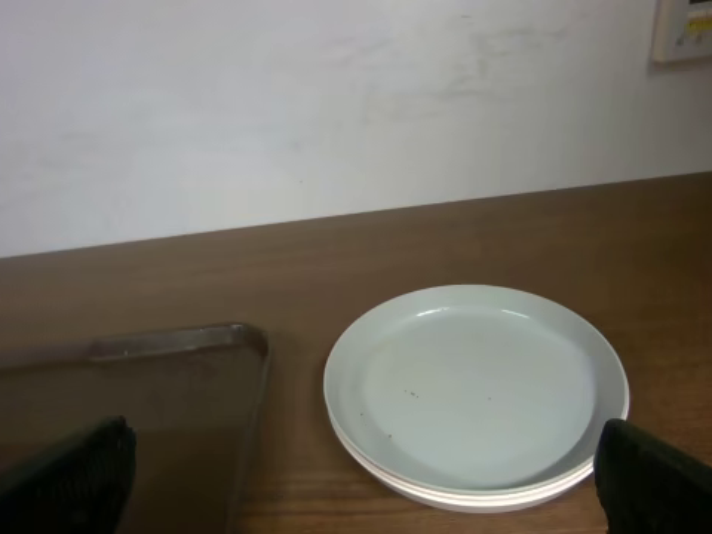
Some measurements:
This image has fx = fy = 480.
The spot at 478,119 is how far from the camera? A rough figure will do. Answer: 57 cm
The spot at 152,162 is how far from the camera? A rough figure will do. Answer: 60 cm
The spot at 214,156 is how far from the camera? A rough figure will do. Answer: 59 cm
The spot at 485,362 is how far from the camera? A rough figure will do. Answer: 34 cm
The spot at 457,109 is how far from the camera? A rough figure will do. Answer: 56 cm
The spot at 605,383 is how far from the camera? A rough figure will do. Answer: 30 cm
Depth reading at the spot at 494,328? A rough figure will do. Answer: 36 cm
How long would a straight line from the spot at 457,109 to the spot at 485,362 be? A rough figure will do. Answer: 34 cm
